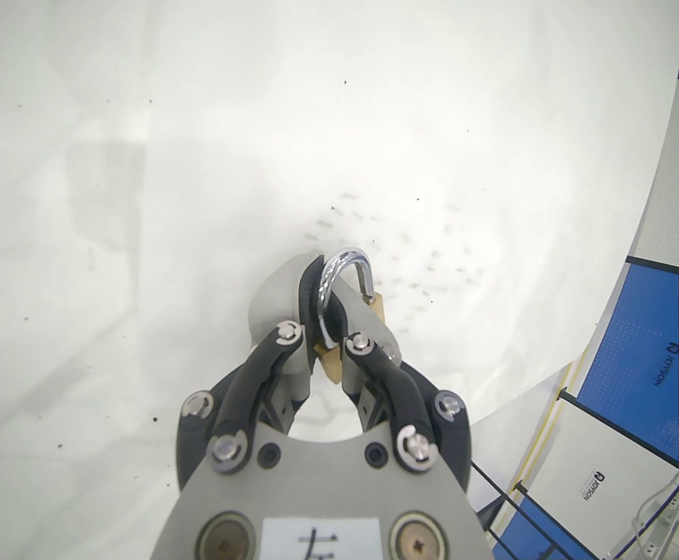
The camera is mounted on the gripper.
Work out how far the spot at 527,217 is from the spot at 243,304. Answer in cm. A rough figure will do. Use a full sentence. The estimated distance from the spot at 243,304 to the spot at 527,217 is 22 centimeters.
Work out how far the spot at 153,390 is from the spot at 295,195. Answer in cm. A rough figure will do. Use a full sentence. The estimated distance from the spot at 295,195 to the spot at 153,390 is 12 centimeters.
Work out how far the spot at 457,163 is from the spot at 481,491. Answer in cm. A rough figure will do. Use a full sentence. The estimated distance from the spot at 481,491 to the spot at 457,163 is 367 centimeters.
